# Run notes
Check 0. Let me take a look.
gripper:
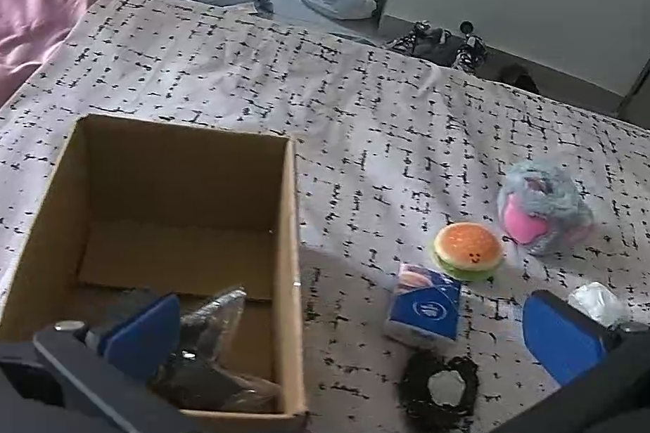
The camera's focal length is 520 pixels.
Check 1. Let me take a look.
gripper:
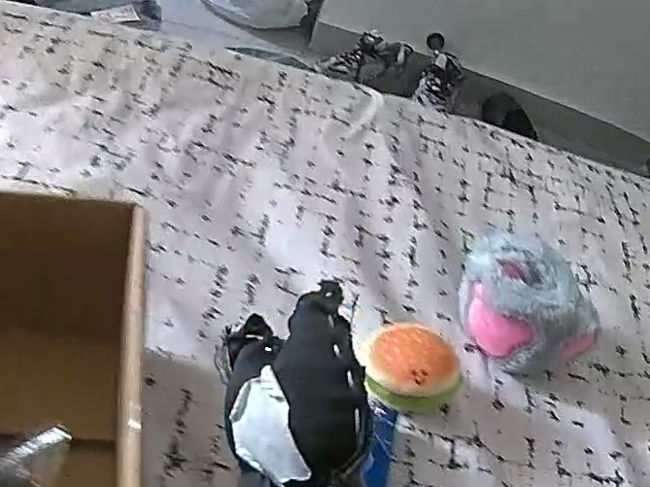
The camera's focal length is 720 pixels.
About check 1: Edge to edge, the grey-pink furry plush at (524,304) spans 83 millimeters.
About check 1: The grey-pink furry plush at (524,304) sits 430 millimeters from the camera.
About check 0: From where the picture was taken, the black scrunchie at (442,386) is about 332 millimeters away.
